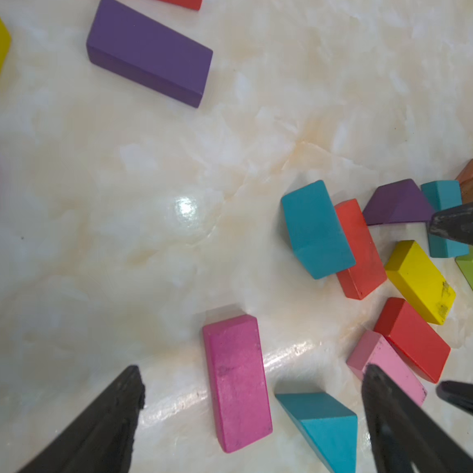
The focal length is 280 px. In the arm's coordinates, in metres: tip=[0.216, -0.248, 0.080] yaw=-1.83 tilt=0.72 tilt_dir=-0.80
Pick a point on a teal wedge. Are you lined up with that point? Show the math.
Teal wedge: pixel (324, 425)
Going straight down, the gripper lands at: (211, 341)
Error right in the image ~ 0.058 m
Error up in the image ~ -0.044 m
Image right, in the arm's axes = (cos(yaw), sin(yaw)) = (cos(-1.83), sin(-1.83)) = (-0.256, -0.967)
Image up, in the arm's axes = (-sin(yaw), cos(yaw)) = (0.967, -0.256)
Move = error right * image right + error up * image up = 0.058 * (-0.256, -0.967) + (-0.044) * (0.967, -0.256) = (-0.057, -0.045) m
Target = tip + move = (0.216, -0.248) + (-0.057, -0.045) = (0.159, -0.293) m
Distance to move = sqrt((-0.057)**2 + (-0.045)**2) = 0.073 m
Lined up (within 0.02 m)? 0.073 >= 0.02, so no
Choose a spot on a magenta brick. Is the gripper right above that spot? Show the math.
Magenta brick: pixel (237, 382)
Going straight down, the gripper lands at: (211, 341)
Error right in the image ~ 0.014 m
Error up in the image ~ -0.022 m
Image right, in the arm's axes = (cos(yaw), sin(yaw)) = (cos(-1.83), sin(-1.83)) = (-0.256, -0.967)
Image up, in the arm's axes = (-sin(yaw), cos(yaw)) = (0.967, -0.256)
Move = error right * image right + error up * image up = 0.014 * (-0.256, -0.967) + (-0.022) * (0.967, -0.256) = (-0.025, -0.008) m
Target = tip + move = (0.216, -0.248) + (-0.025, -0.008) = (0.191, -0.256) m
Distance to move = sqrt((-0.025)**2 + (-0.008)**2) = 0.026 m
Lined up (within 0.02 m)? 0.026 >= 0.02, so no
